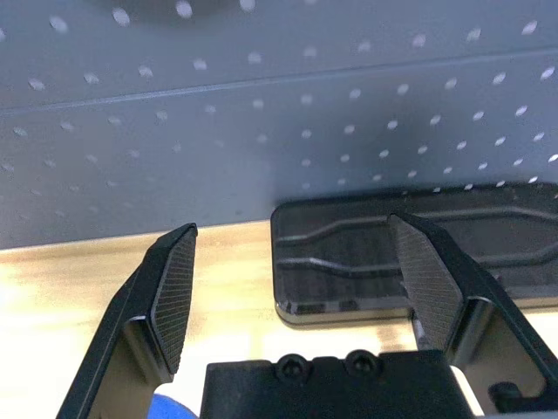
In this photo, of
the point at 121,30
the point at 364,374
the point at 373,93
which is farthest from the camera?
the point at 373,93

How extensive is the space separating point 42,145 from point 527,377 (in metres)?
0.29

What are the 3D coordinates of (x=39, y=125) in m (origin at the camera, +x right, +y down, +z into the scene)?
(-0.160, -0.058, 0.231)

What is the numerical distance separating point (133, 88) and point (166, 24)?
51 millimetres

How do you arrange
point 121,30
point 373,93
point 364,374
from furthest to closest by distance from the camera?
point 373,93
point 121,30
point 364,374

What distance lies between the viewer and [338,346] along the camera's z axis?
0.871 feet

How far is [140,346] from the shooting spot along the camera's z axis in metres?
0.08

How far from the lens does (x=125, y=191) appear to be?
29.6cm

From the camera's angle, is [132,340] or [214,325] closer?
[132,340]

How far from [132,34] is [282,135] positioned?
12.2 cm

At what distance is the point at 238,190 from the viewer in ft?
1.02

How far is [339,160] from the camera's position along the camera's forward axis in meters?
0.29

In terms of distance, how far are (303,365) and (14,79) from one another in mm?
237

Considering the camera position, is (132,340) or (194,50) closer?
(132,340)

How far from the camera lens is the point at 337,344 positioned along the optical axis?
0.873ft

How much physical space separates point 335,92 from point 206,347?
0.22m

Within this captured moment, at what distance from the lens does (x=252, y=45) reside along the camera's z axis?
20.3 centimetres

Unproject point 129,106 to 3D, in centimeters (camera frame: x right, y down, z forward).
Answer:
(-9.7, -7.0, 22.9)

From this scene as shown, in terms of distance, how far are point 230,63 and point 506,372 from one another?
20.3 cm

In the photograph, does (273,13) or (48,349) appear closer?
(273,13)

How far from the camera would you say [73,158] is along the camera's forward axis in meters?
0.26

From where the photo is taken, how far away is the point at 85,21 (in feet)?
0.59

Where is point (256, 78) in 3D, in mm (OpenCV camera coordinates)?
(-11, -86, 224)
